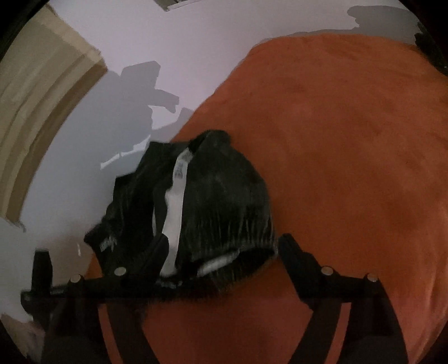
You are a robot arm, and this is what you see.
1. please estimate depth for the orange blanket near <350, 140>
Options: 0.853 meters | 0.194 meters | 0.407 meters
0.194 meters
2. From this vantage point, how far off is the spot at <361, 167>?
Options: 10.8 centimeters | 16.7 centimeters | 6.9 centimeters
16.7 centimeters
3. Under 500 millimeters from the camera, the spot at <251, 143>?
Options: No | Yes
Yes
